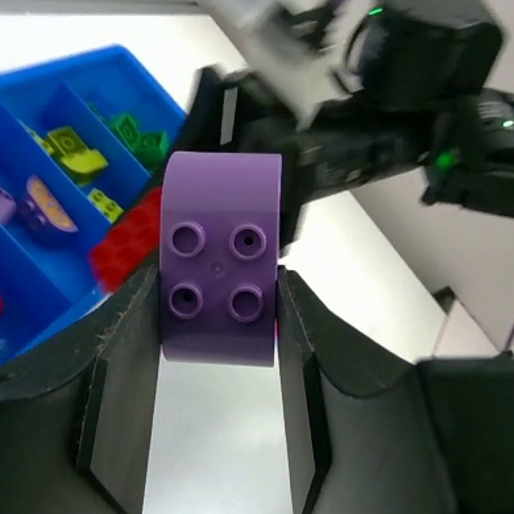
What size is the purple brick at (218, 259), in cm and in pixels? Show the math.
Physical size ≈ 5.8 cm
Edges: (215, 361), (222, 153)
Size in the image = sqrt((222 - 215)^2 + (361 - 153)^2) = 208 px
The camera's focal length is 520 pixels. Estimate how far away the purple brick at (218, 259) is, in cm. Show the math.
Depth = focal length * physical size / size in the image = 520 * 5.8 / 208 = 14.5 cm
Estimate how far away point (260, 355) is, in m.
0.14
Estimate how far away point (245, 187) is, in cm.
13.8
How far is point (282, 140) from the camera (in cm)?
24.9
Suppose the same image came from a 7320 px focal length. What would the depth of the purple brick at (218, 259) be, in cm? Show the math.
Depth = focal length * physical size / size in the image = 7320 * 5.8 / 208 = 204.1 cm
